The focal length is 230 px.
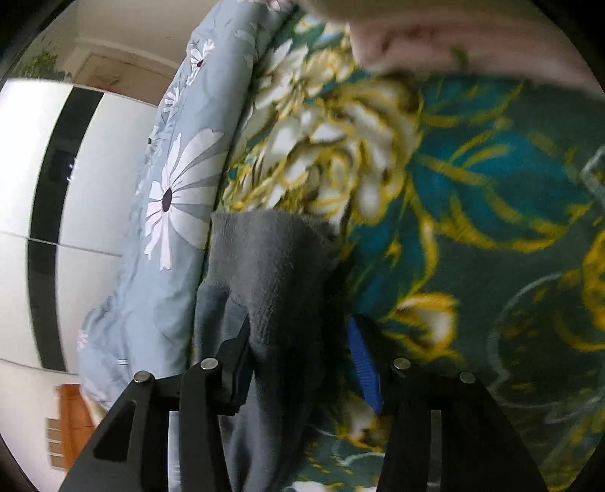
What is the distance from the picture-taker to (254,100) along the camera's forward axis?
26.2cm

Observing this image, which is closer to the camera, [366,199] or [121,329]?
[366,199]

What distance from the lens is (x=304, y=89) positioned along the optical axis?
0.19 meters

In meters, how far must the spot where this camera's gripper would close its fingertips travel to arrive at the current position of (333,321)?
0.02

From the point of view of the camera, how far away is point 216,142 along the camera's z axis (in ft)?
0.80

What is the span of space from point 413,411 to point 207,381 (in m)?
0.07

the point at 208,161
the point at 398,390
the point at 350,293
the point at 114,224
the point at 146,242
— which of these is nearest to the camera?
the point at 398,390

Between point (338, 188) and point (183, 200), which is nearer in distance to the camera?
point (338, 188)

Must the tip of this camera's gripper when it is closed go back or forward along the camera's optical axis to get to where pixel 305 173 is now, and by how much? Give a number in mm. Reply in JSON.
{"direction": "forward", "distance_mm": 41}

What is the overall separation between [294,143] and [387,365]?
18.3 cm

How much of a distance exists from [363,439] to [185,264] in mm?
251

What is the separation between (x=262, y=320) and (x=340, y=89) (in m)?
0.19

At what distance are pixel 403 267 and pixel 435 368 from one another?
54 mm

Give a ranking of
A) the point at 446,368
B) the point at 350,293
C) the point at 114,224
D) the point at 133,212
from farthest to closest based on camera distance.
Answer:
the point at 114,224 > the point at 133,212 > the point at 350,293 > the point at 446,368

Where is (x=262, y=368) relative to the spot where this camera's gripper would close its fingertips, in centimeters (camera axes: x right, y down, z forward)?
(-2.0, 1.3, -3.1)

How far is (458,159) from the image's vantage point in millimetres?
95

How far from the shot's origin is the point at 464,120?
0.09 m

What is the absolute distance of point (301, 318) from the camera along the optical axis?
11.9 cm

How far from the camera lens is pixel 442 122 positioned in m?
0.10

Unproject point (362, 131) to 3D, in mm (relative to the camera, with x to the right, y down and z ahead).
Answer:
(40, -88, 139)

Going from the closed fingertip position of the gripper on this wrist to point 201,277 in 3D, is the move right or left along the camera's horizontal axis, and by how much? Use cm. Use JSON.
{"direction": "left", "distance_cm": 12.6}

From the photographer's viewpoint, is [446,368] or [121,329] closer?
[446,368]

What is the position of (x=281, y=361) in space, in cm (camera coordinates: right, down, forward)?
(-1.1, 5.0, 10.8)

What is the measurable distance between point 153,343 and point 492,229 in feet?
1.33

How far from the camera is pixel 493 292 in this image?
0.256 ft

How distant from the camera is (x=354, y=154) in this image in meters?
0.14

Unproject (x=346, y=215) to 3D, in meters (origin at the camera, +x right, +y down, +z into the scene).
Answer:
(0.026, -0.028, 0.140)
